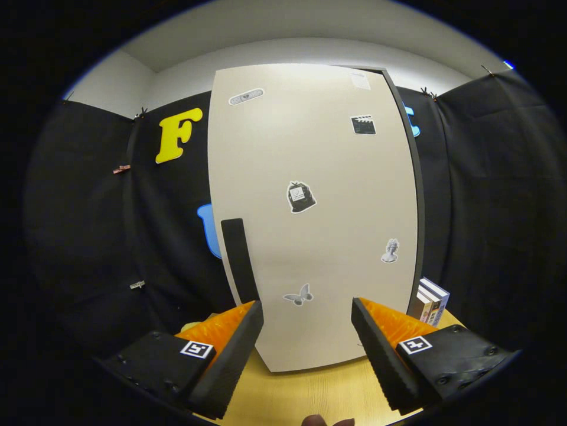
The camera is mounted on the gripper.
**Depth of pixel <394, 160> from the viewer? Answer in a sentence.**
Pixel <394, 160> is at a depth of 28.7 cm.

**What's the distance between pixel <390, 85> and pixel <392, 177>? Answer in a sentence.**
Pixel <390, 85> and pixel <392, 177> are 24.9 cm apart.

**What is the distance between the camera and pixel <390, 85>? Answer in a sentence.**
Relative to the camera, pixel <390, 85> sits at a depth of 27.7 cm.

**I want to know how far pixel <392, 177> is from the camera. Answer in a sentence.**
The z-distance from the camera to pixel <392, 177> is 28.8 cm.

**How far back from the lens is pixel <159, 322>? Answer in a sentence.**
Relative to the camera, pixel <159, 322> sits at a depth of 74.7 cm.

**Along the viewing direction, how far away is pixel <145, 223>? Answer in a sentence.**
From the viewpoint of this photo, pixel <145, 223> is 79.2 cm away.

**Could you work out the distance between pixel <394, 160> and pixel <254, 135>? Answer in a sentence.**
From pixel <394, 160> to pixel <254, 135> it is 23.9 cm.

